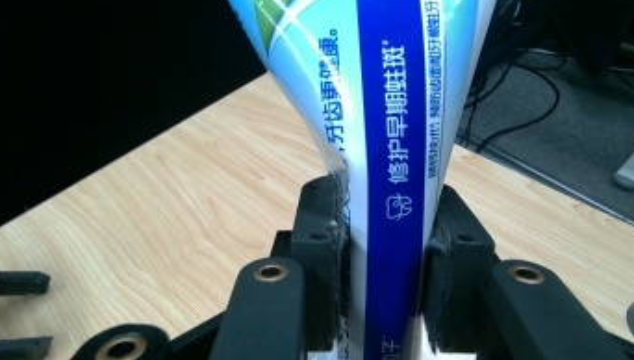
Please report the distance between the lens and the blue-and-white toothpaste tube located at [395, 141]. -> Approximately 7.4 centimeters
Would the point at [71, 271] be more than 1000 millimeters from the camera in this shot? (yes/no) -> No
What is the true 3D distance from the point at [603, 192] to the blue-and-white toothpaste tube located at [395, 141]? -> Approximately 139.6 centimeters
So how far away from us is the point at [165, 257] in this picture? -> Approximately 39.7 centimeters
